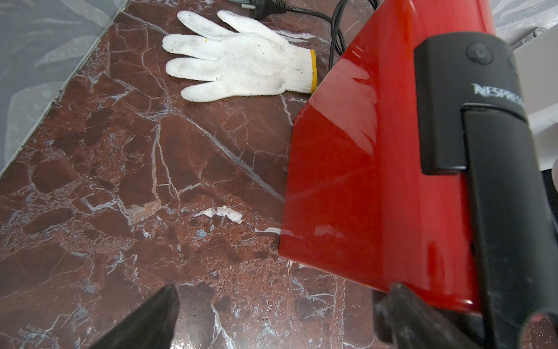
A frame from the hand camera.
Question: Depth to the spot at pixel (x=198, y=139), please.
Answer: It's roughly 26.4 cm from the lens.

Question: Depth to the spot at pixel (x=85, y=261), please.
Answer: It's roughly 21.1 cm from the lens.

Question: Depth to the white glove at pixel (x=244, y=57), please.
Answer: It's roughly 29.8 cm from the lens.

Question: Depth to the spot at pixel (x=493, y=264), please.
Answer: It's roughly 7.6 cm from the lens.

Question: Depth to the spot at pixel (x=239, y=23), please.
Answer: It's roughly 30.7 cm from the lens.

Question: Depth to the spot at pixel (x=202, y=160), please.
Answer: It's roughly 25.9 cm from the lens.

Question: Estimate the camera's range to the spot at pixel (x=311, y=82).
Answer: It's about 31.3 cm away.

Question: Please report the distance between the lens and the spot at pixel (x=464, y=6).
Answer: 12.0 cm.

